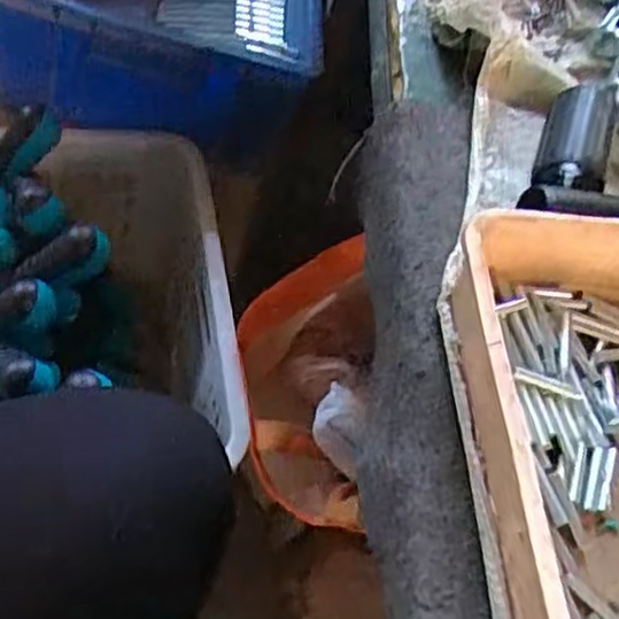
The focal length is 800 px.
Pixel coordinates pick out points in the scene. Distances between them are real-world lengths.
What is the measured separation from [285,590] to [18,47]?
569 millimetres

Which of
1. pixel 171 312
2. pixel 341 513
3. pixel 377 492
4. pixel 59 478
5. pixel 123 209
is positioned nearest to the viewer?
pixel 377 492

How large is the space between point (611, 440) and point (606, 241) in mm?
87

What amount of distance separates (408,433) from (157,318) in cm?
63.8

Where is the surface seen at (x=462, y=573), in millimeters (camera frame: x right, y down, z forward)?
(54, 94, 295)

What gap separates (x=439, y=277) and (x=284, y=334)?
1.071 feet

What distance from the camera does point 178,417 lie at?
505 mm

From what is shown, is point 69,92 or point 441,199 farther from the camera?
point 69,92

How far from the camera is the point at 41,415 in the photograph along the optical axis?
0.485 metres

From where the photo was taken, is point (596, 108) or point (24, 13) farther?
point (24, 13)

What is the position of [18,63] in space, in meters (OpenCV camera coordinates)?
(-0.272, -0.230, 0.725)

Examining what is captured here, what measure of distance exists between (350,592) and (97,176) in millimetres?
476

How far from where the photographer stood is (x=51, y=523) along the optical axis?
1.684ft

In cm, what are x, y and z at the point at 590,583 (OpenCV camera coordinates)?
(10.1, 9.9, 30.2)

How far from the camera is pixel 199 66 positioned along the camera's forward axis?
0.727 metres

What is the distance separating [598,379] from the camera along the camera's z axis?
35.2 cm

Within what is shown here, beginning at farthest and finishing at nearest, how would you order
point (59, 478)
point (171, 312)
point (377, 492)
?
point (171, 312)
point (59, 478)
point (377, 492)

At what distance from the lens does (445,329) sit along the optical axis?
352 millimetres

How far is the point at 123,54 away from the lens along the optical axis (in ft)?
2.287

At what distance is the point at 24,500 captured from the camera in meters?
0.502

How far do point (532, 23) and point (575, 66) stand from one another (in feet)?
0.135

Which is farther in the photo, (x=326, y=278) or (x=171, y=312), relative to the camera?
(x=171, y=312)

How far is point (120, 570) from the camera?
1.744 ft
